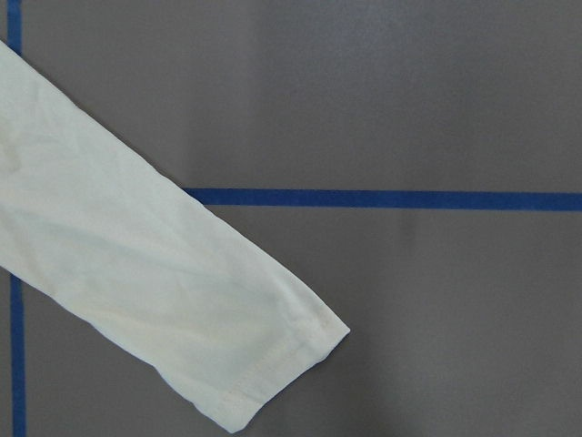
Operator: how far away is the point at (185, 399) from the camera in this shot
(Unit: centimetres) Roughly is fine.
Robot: 26
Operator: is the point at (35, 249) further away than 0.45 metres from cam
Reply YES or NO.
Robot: NO
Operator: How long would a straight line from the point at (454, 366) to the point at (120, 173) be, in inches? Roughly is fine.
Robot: 9
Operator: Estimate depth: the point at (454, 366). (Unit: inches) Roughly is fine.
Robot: 9
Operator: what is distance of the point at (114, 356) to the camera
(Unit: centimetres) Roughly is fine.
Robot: 27
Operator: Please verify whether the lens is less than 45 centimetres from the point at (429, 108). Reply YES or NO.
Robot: YES
